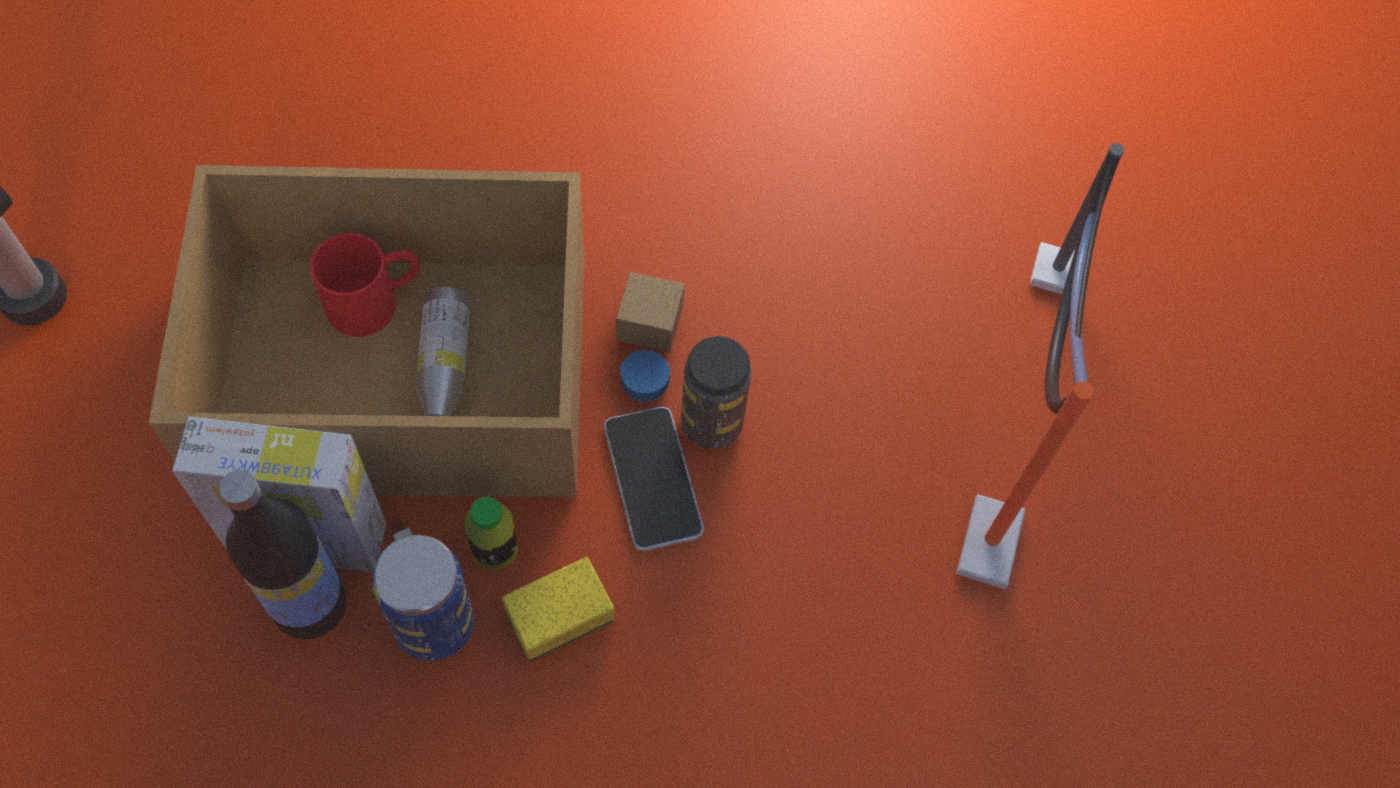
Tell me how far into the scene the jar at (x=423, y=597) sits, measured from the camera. 1.32 m.
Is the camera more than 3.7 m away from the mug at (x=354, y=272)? No.
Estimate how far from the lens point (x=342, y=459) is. 1.31 m.
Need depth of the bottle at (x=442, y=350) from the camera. 1.55 m.
